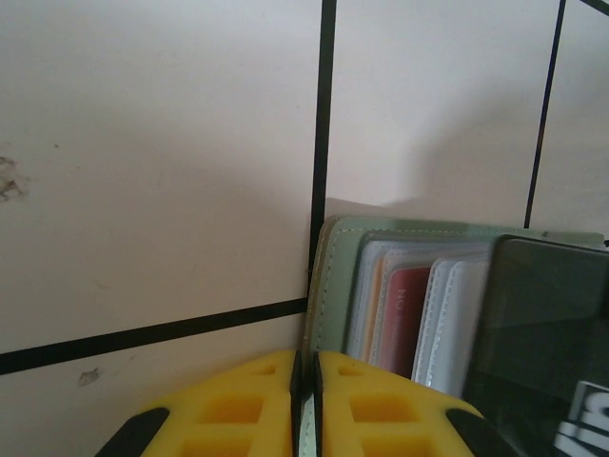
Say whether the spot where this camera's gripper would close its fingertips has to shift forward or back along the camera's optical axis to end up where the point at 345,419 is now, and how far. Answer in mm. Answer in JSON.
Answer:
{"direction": "back", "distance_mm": 33}

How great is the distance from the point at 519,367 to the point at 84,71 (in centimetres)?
10.5

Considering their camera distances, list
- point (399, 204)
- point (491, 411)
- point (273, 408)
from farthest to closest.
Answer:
point (399, 204)
point (491, 411)
point (273, 408)

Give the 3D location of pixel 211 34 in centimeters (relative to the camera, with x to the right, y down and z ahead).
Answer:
(-1.8, -3.8, 7.2)

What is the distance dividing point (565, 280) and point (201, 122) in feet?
0.266

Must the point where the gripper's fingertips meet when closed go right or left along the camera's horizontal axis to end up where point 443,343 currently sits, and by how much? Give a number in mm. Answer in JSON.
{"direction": "right", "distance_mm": 37}

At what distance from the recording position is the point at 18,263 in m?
0.062

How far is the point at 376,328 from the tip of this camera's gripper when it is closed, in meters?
0.020

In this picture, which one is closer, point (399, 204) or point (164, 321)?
point (164, 321)

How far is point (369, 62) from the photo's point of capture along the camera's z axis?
93mm

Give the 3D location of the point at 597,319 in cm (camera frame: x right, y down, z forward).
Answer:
(5.9, 1.8, 7.5)

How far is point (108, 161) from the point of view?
0.067 metres

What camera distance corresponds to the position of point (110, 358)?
0.073m

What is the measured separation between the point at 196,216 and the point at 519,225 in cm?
12.5

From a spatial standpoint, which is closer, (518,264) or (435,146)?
(518,264)

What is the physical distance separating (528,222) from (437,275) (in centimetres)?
7.2

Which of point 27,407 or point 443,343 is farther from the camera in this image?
point 443,343

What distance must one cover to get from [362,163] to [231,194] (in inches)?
1.43

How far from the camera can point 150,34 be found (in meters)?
0.067

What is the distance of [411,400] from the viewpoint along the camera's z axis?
68 millimetres

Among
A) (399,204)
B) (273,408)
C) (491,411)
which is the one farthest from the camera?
(399,204)

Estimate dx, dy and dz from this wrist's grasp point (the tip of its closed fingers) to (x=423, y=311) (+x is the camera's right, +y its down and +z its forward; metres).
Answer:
(0.031, -0.012, 0.007)

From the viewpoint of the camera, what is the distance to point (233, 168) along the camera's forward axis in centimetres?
7.9

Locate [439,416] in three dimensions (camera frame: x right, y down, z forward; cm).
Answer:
(2.2, 3.0, 6.1)

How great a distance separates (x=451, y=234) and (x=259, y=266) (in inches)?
2.57

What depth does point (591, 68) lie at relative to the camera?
15.1 cm

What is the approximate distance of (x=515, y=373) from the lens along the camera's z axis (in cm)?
8.4
